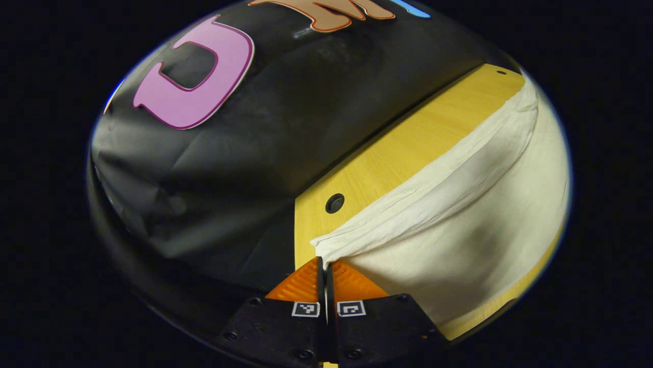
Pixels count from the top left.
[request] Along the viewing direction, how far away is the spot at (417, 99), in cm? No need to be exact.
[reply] 34 cm.
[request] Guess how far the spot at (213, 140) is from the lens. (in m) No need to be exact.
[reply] 0.27 m.
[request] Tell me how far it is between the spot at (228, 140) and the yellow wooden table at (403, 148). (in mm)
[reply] 378 mm.
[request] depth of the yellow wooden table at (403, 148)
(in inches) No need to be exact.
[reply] 13 in.
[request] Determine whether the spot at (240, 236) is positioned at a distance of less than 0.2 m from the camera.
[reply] No.
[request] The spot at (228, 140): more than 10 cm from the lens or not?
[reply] Yes.
